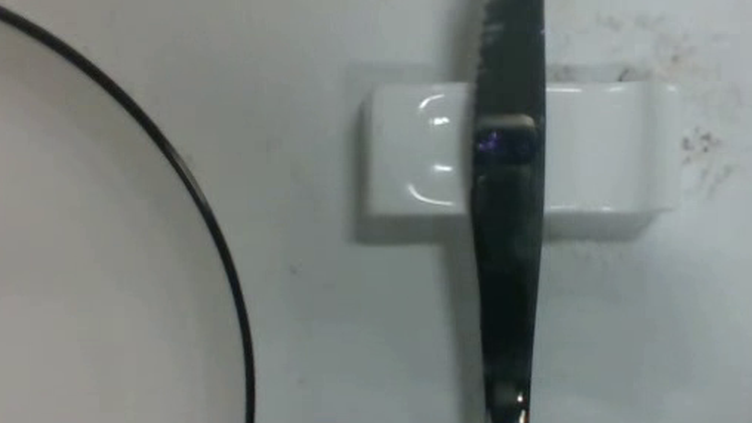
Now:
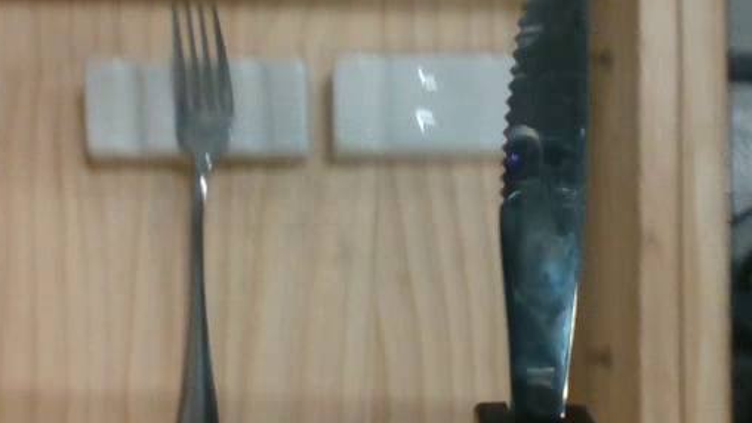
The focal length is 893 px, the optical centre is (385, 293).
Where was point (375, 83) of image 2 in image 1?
out of view
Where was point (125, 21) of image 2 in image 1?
out of view
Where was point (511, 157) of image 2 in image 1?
moved
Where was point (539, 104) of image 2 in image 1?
moved
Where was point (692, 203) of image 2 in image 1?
out of view
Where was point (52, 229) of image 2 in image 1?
out of view
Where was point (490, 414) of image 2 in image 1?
on the gripper
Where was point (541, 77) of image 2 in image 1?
moved
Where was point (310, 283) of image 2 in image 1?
out of view
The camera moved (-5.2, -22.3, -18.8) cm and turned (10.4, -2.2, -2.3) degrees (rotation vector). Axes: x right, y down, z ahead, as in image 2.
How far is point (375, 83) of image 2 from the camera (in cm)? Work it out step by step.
Match in image 1: out of view, so can't triangulate
Depth ≈ 42.4 cm
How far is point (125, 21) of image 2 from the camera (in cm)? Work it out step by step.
Match in image 1: out of view, so can't triangulate
Depth ≈ 44.9 cm
